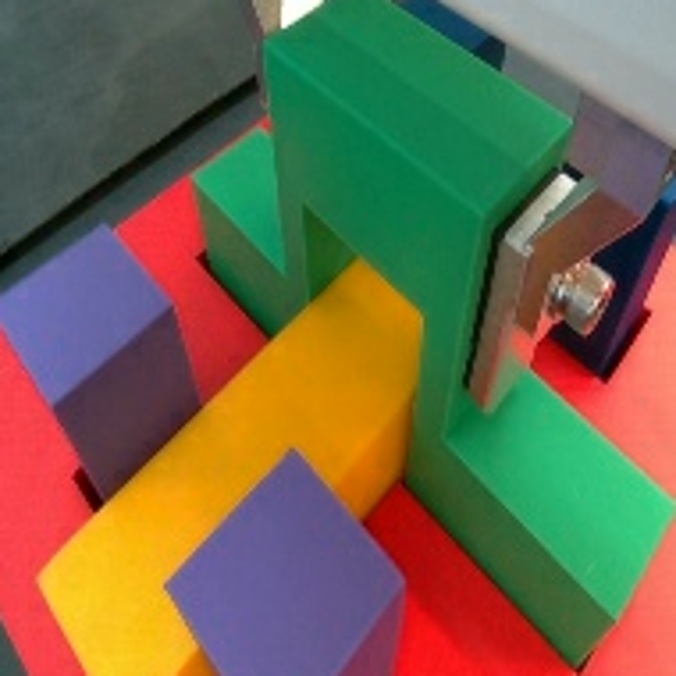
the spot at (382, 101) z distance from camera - 12 cm
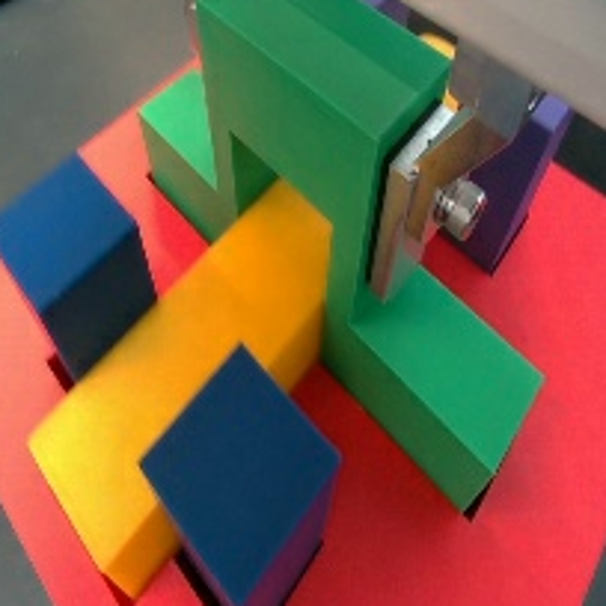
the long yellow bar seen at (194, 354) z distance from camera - 13 cm
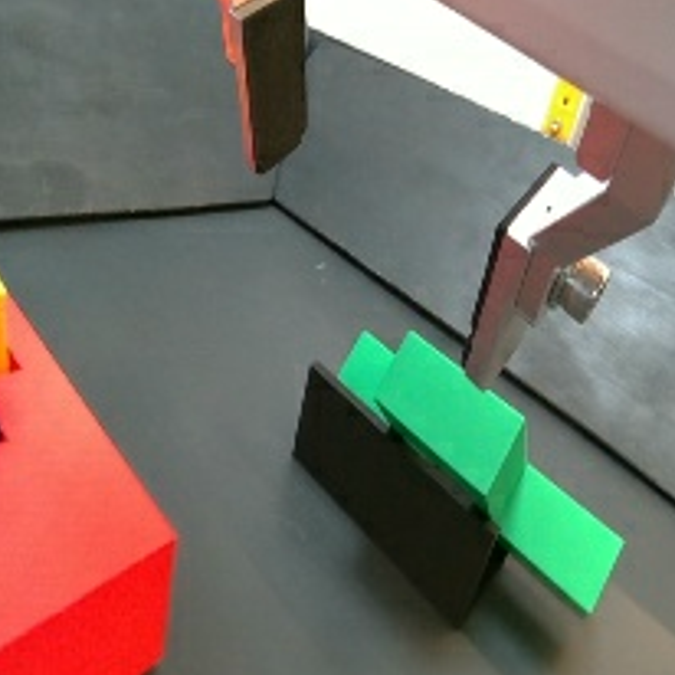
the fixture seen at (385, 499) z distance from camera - 27 cm
